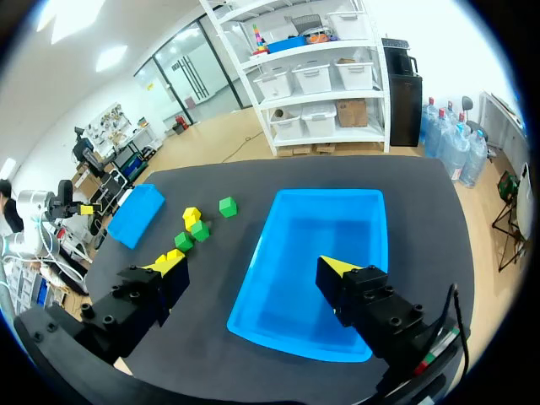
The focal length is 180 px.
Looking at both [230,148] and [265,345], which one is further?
[230,148]

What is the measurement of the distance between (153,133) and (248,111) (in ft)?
11.009

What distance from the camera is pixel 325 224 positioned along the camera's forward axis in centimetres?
29.8

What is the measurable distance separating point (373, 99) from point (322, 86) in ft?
2.079

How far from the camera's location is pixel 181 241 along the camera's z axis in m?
0.364

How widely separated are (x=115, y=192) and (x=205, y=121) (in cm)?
253.7

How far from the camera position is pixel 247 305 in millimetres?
209

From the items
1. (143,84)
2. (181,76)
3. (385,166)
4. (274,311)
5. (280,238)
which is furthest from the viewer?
(143,84)

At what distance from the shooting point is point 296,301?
0.750 feet

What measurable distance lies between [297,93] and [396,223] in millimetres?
1389

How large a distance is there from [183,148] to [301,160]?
10.537 ft

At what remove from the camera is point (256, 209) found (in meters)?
0.391

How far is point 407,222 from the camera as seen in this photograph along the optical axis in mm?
231

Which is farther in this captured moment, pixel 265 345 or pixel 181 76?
pixel 181 76

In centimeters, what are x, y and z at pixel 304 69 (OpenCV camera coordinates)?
(32.8, -93.3, 103.3)

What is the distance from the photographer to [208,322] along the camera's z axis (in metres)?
0.247

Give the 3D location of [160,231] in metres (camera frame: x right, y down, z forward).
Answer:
(-0.296, 0.104, 0.471)

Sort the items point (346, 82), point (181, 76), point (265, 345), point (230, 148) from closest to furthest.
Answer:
point (265, 345) < point (346, 82) < point (230, 148) < point (181, 76)

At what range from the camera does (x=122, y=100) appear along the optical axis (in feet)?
10.943

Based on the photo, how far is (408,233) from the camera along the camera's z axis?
0.219m

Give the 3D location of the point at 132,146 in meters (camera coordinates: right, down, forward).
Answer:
(-3.550, -1.423, 3.953)

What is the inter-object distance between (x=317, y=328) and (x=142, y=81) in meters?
5.741

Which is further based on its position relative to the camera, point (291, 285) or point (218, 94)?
point (218, 94)
